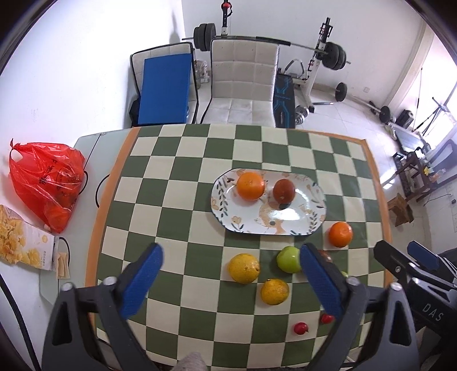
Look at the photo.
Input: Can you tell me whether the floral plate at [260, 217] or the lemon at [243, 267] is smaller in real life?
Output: the lemon
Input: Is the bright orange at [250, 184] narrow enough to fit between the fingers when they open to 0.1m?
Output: yes
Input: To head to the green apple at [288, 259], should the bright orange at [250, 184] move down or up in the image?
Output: down
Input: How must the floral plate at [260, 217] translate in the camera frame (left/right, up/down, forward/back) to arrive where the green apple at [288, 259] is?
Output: right by 0.043m, down by 0.076m and back by 0.076m
